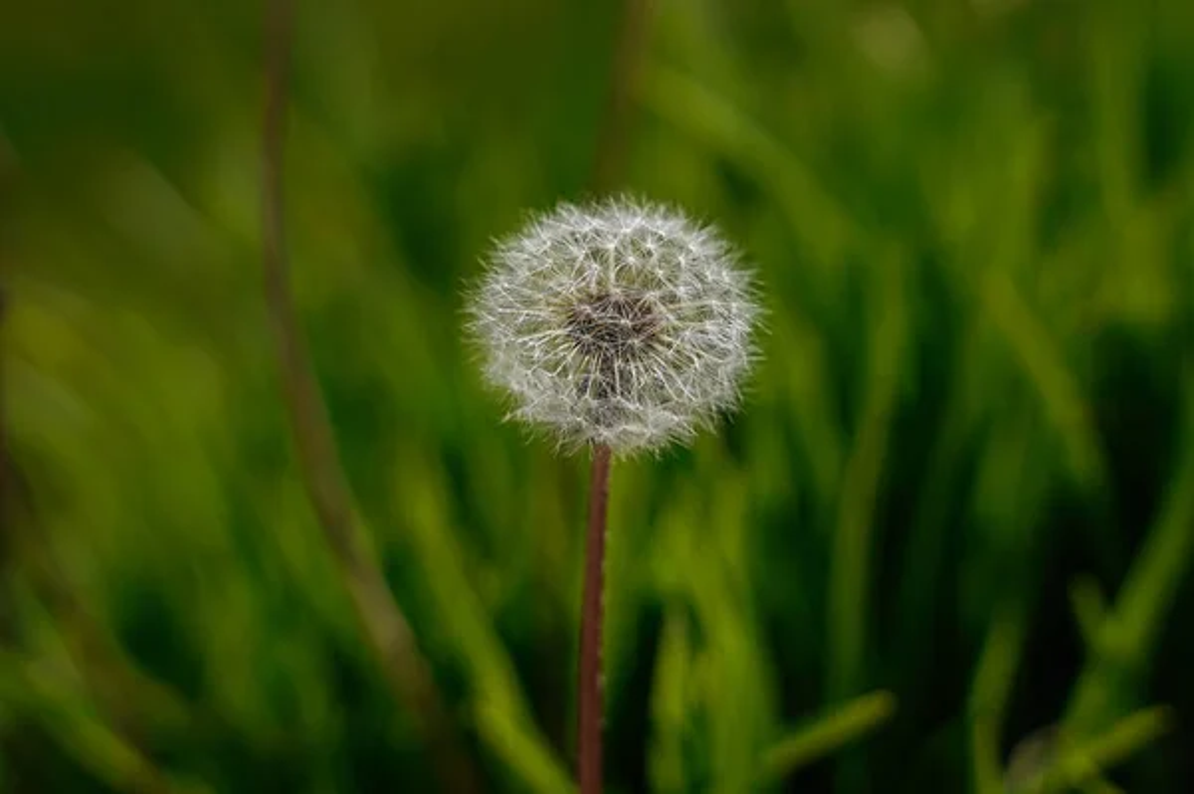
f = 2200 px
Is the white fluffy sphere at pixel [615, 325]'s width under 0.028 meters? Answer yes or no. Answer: no
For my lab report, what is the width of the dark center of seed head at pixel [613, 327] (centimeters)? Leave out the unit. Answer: 1.4
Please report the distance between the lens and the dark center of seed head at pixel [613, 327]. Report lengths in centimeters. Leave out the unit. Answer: 33.9
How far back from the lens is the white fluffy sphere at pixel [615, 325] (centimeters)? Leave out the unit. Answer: 33.8
